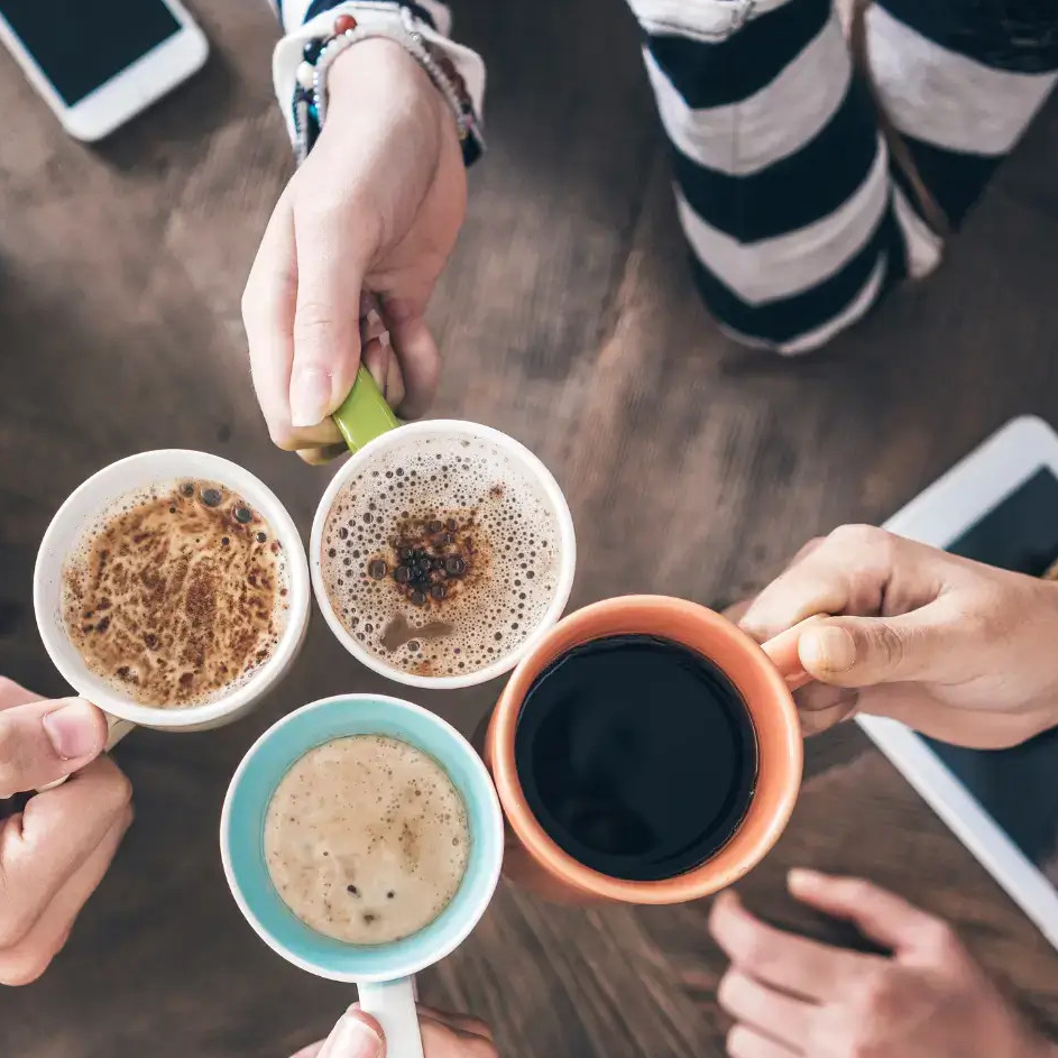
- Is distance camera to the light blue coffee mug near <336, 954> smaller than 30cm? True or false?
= False.
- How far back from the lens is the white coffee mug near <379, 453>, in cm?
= 44.2
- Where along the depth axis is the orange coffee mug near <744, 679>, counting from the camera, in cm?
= 42.1
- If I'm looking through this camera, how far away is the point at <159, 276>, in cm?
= 59.7
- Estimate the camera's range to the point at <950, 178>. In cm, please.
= 57.7
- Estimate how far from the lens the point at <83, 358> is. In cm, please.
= 59.2
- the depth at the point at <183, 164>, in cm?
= 60.1
